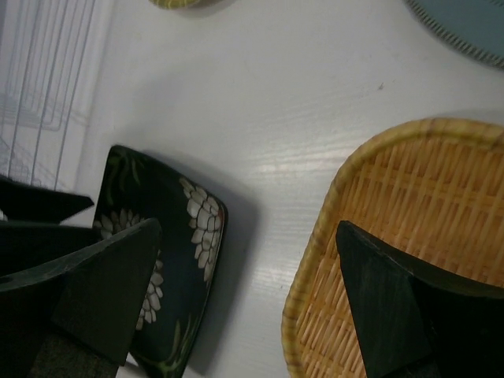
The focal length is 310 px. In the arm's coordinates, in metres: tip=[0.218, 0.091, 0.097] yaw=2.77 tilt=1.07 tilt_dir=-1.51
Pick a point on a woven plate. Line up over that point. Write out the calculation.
Woven plate: pixel (426, 205)
Going straight down, the gripper lands at: (312, 219)
Offset right in the picture ≈ 0.066 m
Offset up in the picture ≈ 0.011 m
Picture right, in the arm's axes = (cos(yaw), sin(yaw)) = (cos(2.77), sin(2.77)) = (-0.932, 0.363)
Picture up, in the arm's axes = (-sin(yaw), cos(yaw)) = (-0.363, -0.932)
Move = offset right × picture right + offset up × picture up = 0.066 × (-0.932, 0.363) + 0.011 × (-0.363, -0.932) = (-0.066, 0.014) m
Target = tip + move = (0.218, 0.091) + (-0.066, 0.014) = (0.152, 0.105) m
Distance to move = √((-0.066)² + 0.014²) = 0.067 m
Lined up already (within 0.02 m)? 0.067 ≥ 0.02, so no
